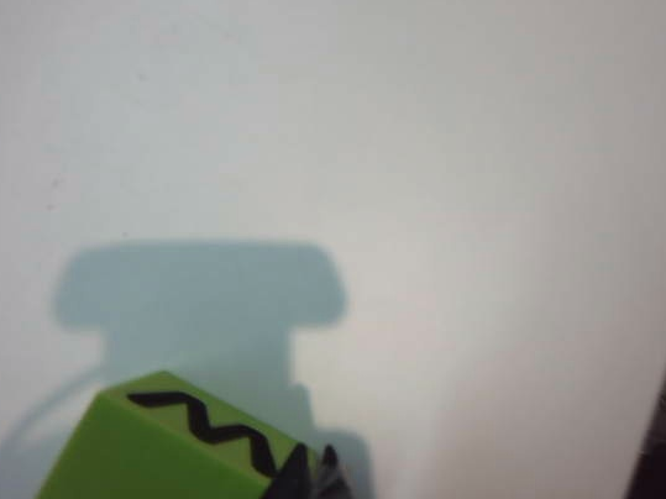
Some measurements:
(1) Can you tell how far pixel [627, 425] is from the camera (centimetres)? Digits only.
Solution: 17.3
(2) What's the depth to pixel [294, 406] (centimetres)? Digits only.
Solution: 17.2
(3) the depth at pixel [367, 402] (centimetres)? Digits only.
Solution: 17.2
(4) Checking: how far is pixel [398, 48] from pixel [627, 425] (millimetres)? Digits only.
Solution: 143
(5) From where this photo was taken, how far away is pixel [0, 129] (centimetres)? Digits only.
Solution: 17.9
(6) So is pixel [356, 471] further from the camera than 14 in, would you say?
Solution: Nope
